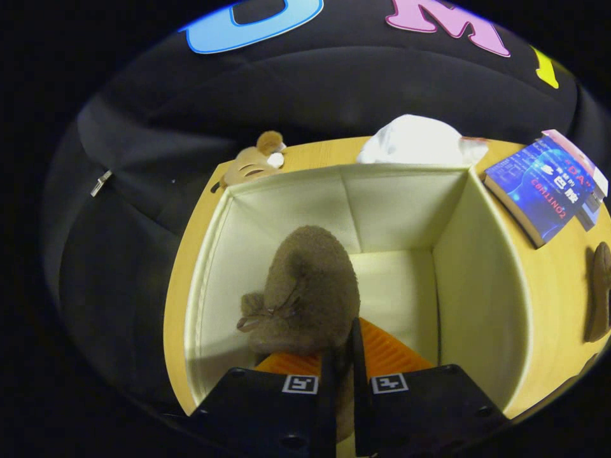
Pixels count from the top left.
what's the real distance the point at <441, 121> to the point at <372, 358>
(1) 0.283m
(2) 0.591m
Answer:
(2) 0.591m
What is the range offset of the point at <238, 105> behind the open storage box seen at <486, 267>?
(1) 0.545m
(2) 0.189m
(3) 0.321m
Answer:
(3) 0.321m
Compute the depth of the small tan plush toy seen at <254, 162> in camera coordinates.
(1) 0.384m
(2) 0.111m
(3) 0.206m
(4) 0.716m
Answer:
(1) 0.384m
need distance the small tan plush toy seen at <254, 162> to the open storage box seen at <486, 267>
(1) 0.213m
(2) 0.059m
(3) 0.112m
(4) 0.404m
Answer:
(4) 0.404m
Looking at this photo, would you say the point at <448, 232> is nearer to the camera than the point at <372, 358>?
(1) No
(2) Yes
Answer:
(1) No
